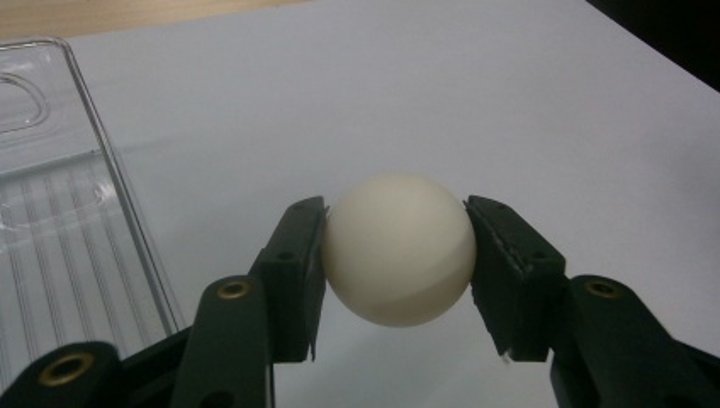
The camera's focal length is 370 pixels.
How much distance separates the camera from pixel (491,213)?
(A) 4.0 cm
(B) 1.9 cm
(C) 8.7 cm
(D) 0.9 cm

(C) 8.7 cm

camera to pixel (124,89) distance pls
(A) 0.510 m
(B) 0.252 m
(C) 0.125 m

(B) 0.252 m

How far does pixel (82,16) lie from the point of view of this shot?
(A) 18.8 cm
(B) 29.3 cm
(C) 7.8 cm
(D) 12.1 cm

(B) 29.3 cm

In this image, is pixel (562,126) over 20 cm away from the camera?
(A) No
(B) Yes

(B) Yes

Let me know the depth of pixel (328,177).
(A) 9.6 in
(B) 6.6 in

(A) 9.6 in

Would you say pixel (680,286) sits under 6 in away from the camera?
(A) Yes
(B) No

(B) No

